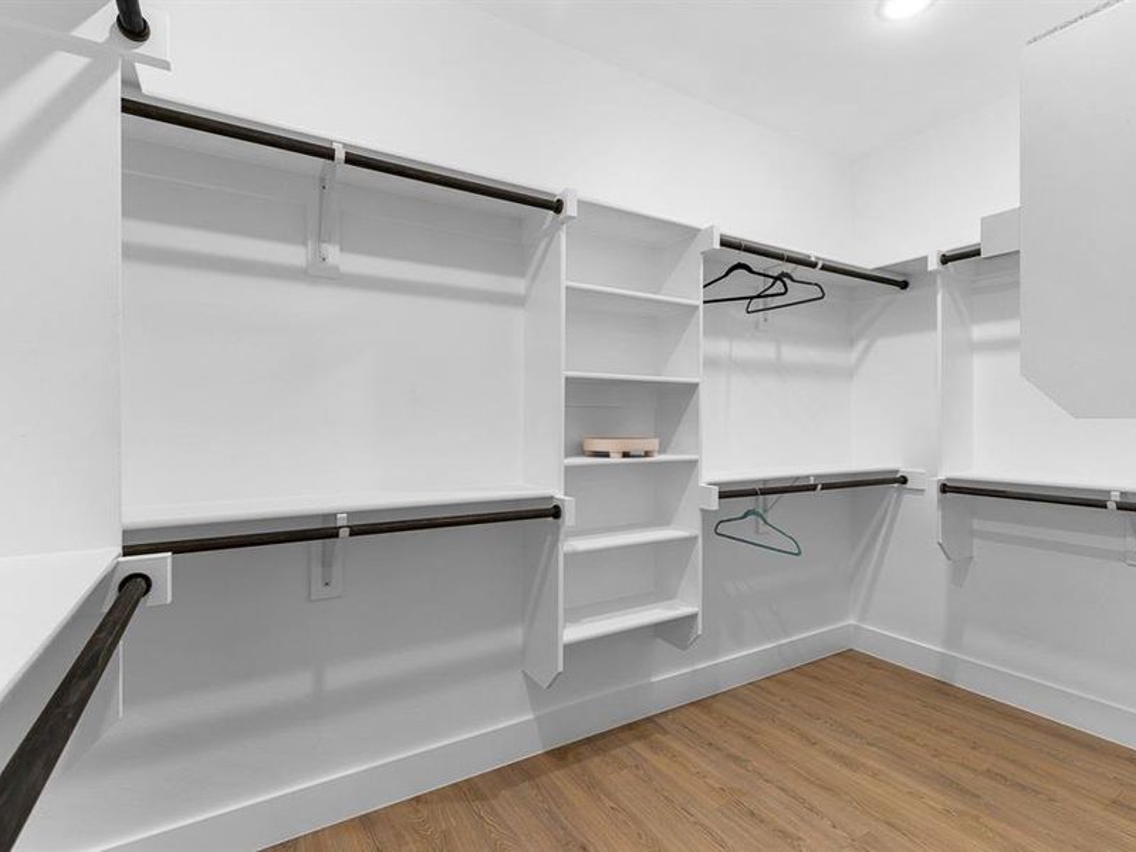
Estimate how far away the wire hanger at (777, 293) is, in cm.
296.1
